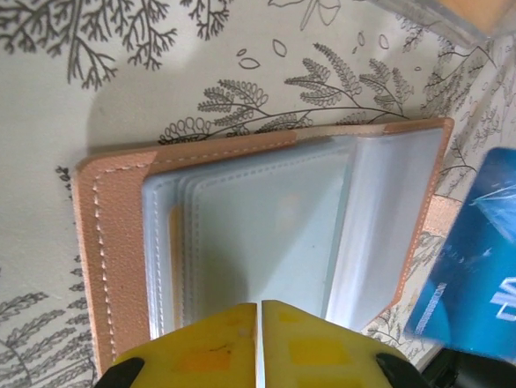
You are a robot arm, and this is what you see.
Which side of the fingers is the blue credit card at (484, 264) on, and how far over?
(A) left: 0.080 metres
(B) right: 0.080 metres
B
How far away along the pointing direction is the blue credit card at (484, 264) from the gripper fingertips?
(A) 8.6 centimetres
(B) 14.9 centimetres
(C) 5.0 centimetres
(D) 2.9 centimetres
D
